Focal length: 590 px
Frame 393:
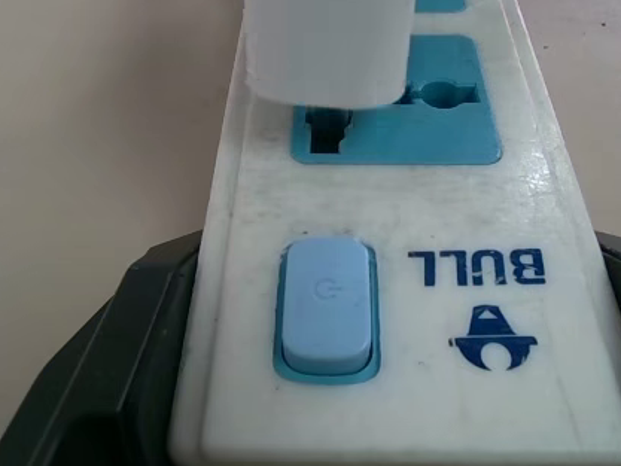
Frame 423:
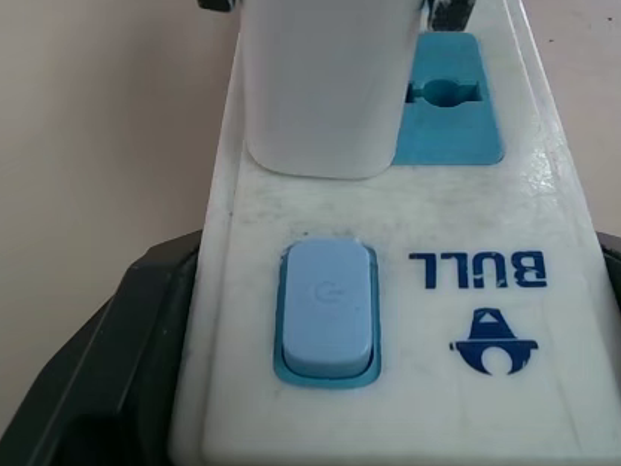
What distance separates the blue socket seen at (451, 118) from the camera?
0.099 metres
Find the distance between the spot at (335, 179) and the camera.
0.093 metres
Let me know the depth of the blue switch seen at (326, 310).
0.076 metres
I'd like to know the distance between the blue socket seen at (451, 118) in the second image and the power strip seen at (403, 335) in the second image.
0.041 metres
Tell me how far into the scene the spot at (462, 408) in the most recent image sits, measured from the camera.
0.072 metres
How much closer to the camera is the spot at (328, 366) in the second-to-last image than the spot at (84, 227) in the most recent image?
0.049 metres
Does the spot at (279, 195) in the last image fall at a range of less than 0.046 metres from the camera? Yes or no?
no
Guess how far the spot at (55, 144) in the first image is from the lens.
0.135 metres
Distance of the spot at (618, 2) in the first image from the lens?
0.165 metres
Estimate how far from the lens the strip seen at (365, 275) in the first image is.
0.077 metres
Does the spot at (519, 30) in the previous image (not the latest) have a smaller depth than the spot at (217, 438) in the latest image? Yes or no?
no
